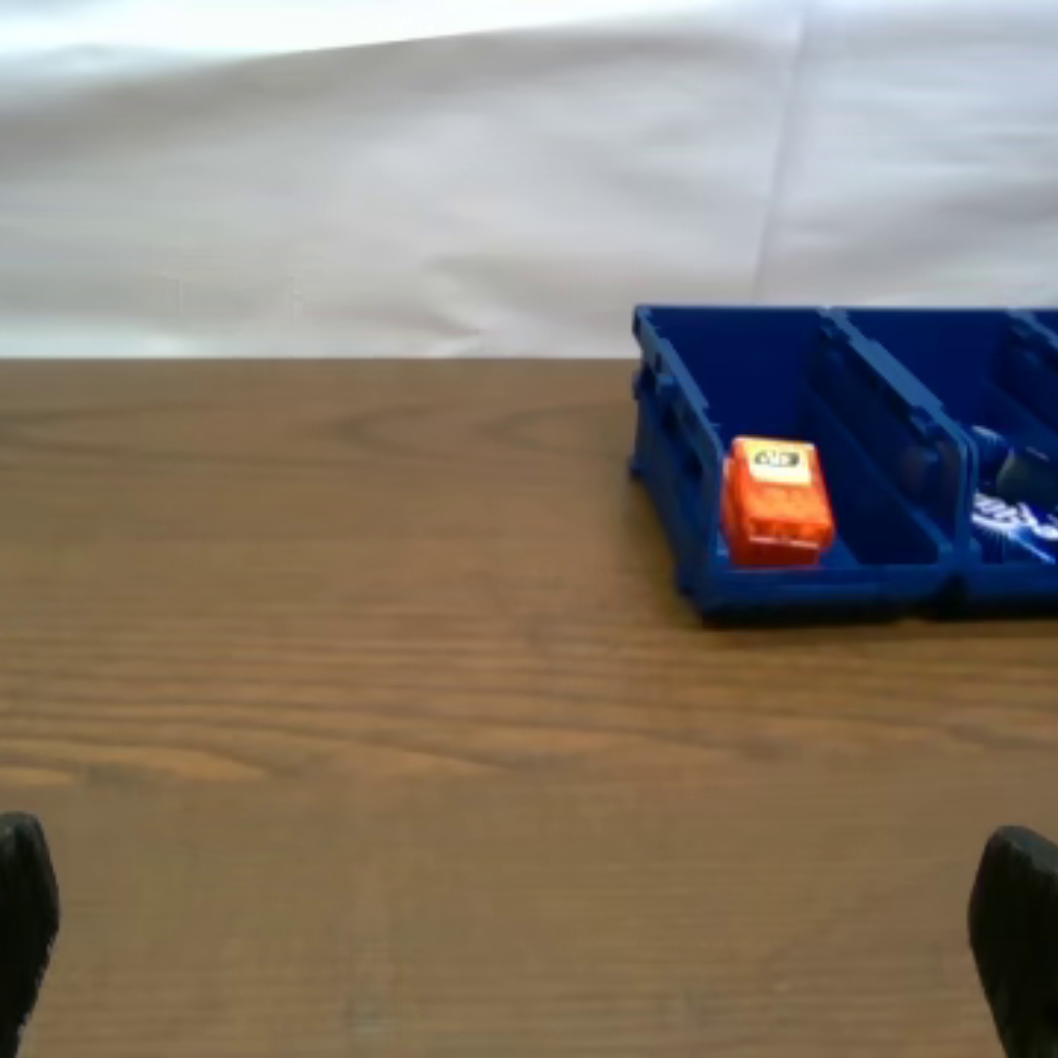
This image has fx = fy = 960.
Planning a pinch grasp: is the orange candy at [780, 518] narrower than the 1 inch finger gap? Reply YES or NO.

NO.

